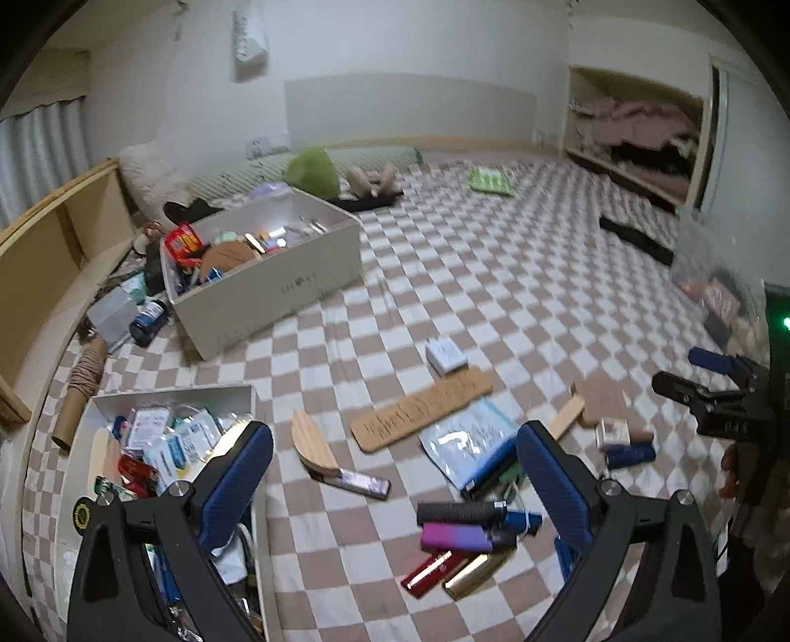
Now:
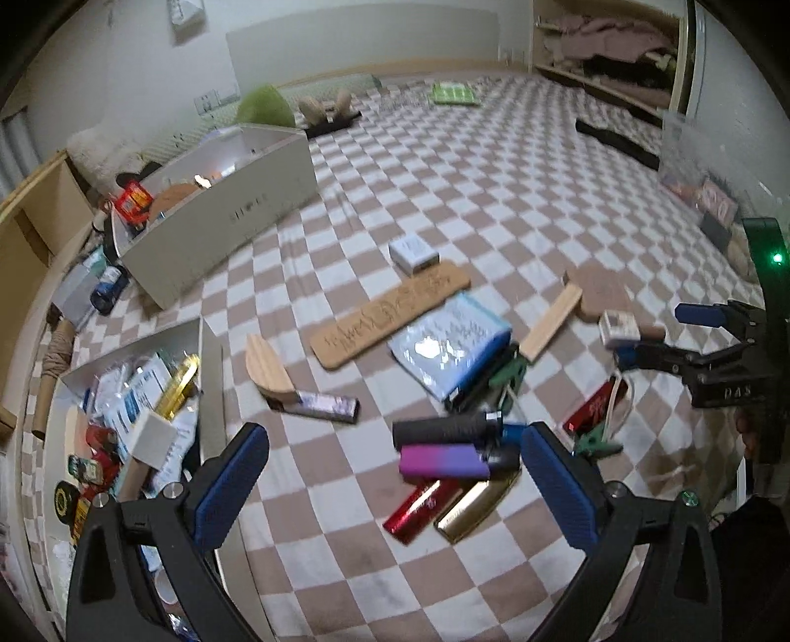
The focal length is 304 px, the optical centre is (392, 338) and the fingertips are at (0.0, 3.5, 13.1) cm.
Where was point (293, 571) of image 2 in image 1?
[318, 613]
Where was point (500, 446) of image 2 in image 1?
[502, 528]
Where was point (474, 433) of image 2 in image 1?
[483, 517]
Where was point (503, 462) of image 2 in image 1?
[503, 541]
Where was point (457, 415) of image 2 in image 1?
[471, 502]
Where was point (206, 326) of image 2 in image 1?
[256, 395]
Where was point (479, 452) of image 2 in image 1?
[485, 532]
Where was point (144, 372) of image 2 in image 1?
[191, 423]
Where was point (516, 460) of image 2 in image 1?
[513, 539]
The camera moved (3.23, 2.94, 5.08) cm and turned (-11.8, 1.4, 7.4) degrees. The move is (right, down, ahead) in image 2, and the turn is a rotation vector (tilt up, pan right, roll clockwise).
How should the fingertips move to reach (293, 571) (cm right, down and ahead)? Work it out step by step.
In image 1: (318, 613)
Lens distortion: too large to triangulate
Estimated depth ≈ 16.1 cm
Right of the camera ≈ -7.1 cm
Down from the camera ≈ 16.6 cm
From the fingertips = (right, down, depth) - fingertips = (-7.1, 16.6, 16.1) - (0.0, 3.5, 13.1) = (-7.1, 13.1, 3.0) cm
Between the fingers? no
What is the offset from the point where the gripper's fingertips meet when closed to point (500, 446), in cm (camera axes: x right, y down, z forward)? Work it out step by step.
In image 1: (502, 528)
Lens distortion: too large to triangulate
Estimated depth ≈ 19.0 cm
Right of the camera ≈ 7.4 cm
Down from the camera ≈ 7.4 cm
From the fingertips = (right, down, depth) - fingertips = (7.4, 7.4, 19.0) - (0.0, 3.5, 13.1) = (7.4, 3.9, 5.9) cm
Between the fingers? no
